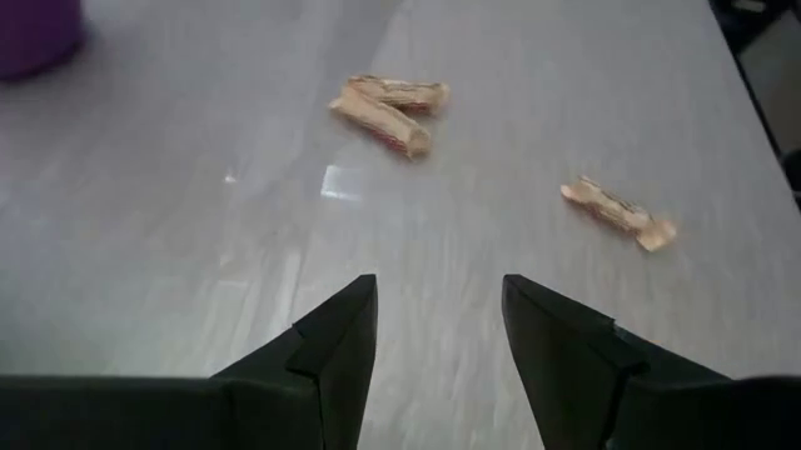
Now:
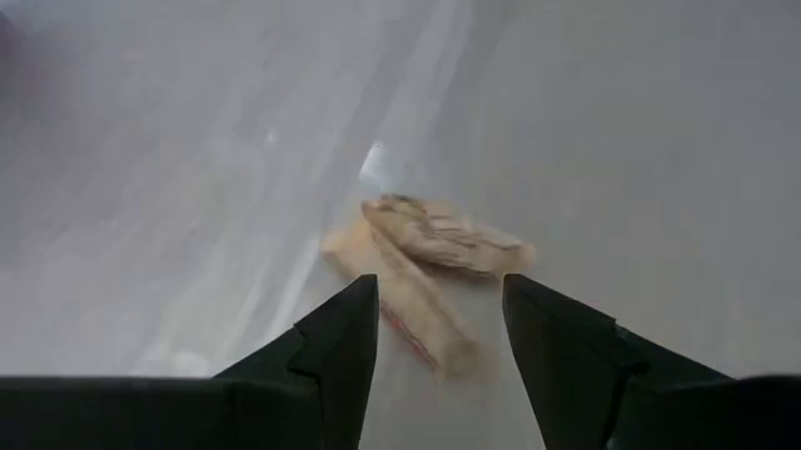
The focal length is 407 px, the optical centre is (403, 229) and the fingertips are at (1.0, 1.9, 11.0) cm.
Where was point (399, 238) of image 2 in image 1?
[373, 93]
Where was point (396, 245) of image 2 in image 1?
[371, 97]
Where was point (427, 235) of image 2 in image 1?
[387, 90]
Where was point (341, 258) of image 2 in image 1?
[341, 110]
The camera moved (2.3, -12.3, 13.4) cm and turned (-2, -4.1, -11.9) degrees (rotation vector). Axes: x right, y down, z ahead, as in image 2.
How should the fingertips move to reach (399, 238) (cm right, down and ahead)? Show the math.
Same point in image 1: (373, 93)
Lens distortion: small
Without the rotation = (373, 93) rotated by (2, 4.1, 11.9) degrees = (432, 77)
Parallax in y = 77 - 238 = -161 px
Pixels from centre = 77 - 229 = -152 px
Depth = (focal length * move down - pixels from centre * move ahead) / parallax = (407 * (-12.3) - (-152) * 13.4) / (-161) = (-5006.1 - (-2036.8)) / (-161) = -2969.3 / (-161) = 18.4 cm
Right of the camera = (x - centre x) * depth / focal length = (399 - 403) * 18.4 / 407 = -0.2 cm
Down from the camera = (y - centre y) * depth / focal length = (238 - 229) * 18.4 / 407 = 0.4 cm
Offset = (right, down, depth) - fingertips = (-0.2, 0.4, 18.4) - (1.0, 1.9, 11.0) = (-1.2, -1.5, 7.4) cm
Between the fingers? no
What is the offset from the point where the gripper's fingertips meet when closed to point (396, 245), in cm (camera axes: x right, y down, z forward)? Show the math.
Same point in image 1: (371, 97)
Lens distortion: small
Without the rotation = (371, 97) rotated by (2, 4.1, 11.9) degrees = (429, 80)
Parallax in y = 80 - 245 = -165 px
Pixels from centre = 80 - 229 = -149 px
Depth = (focal length * move down - pixels from centre * move ahead) / parallax = (407 * (-12.3) - (-149) * 13.4) / (-165) = (-5006.1 - (-1996.6)) / (-165) = -3009.5 / (-165) = 18.2 cm
Right of the camera = (x - centre x) * depth / focal length = (396 - 403) * 18.2 / 407 = -0.3 cm
Down from the camera = (y - centre y) * depth / focal length = (245 - 229) * 18.2 / 407 = 0.7 cm
Offset = (right, down, depth) - fingertips = (-0.3, 0.7, 18.2) - (1.0, 1.9, 11.0) = (-1.3, -1.2, 7.2) cm
Between the fingers? no
